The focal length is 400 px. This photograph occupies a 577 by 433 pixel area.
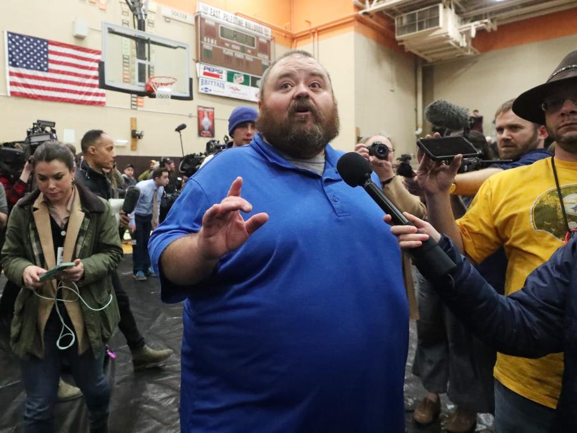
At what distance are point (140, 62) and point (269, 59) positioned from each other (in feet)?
14.1

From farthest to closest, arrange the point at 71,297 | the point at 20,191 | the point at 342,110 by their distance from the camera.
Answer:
the point at 342,110 > the point at 20,191 > the point at 71,297

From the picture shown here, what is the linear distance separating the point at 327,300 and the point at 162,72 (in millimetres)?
7215

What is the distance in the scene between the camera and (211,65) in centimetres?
907

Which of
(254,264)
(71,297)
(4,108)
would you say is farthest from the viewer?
(4,108)

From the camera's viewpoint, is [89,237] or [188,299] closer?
[188,299]

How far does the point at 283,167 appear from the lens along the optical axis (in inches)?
45.8

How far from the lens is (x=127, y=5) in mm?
7733

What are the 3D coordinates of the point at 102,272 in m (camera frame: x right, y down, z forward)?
(-0.84, 0.25, 1.81)

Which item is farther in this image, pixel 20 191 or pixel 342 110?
pixel 342 110

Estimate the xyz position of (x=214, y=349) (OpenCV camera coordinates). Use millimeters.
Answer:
(-194, 348, 1043)

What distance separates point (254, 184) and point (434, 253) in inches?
20.2

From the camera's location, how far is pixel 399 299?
1.14 m

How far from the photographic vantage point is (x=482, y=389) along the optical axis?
2003 mm

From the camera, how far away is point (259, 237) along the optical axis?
1.01m

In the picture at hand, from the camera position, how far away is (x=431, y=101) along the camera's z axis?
1129 centimetres

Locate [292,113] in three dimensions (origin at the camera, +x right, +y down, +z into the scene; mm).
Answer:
(13, -318, 1227)

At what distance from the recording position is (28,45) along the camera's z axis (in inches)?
264

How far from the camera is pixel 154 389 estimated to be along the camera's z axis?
2552 millimetres

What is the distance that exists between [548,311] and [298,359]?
2.09 ft

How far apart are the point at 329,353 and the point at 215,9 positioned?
9.70m

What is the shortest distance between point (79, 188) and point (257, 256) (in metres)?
1.29

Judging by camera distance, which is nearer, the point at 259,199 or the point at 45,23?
the point at 259,199
